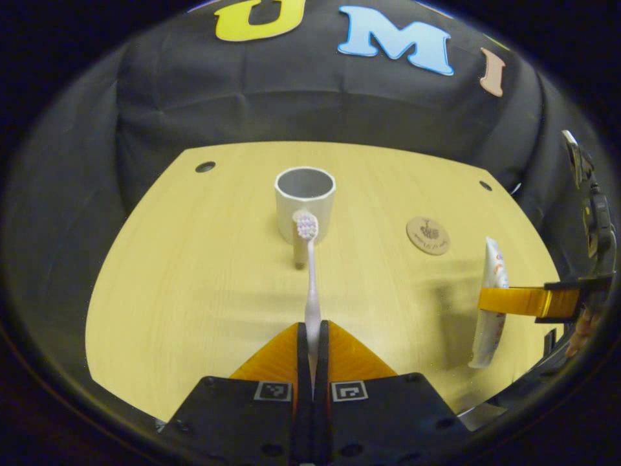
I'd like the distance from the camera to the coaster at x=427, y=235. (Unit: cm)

34.4 cm

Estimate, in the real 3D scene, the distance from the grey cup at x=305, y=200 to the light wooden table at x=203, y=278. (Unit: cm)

19.7 cm

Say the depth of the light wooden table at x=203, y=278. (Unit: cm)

27.4 cm

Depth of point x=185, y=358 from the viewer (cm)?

18.6 cm

